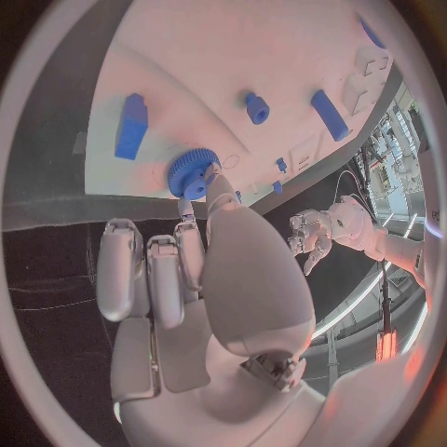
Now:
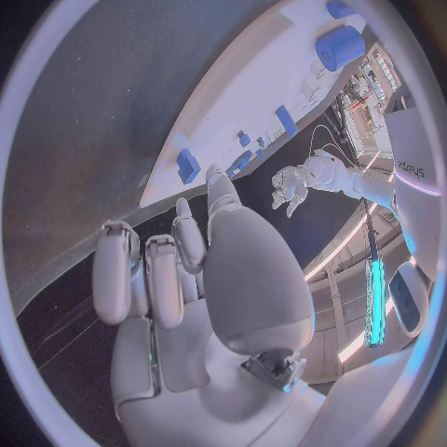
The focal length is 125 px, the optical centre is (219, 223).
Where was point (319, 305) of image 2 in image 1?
[314, 372]
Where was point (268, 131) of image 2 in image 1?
[293, 153]
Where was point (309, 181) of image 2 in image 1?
[334, 231]
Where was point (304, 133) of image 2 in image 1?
[325, 183]
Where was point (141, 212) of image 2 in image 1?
[96, 205]
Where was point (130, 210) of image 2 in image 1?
[76, 193]
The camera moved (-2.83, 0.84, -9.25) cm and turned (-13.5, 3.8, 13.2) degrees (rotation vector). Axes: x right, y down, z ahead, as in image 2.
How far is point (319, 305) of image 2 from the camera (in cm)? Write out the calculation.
Match in image 1: (314, 372)
Lens distortion: too large to triangulate
Depth: about 201.3 cm
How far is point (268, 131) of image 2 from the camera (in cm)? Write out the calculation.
Match in image 1: (293, 153)
Lens distortion: too large to triangulate
Depth: about 23.8 cm
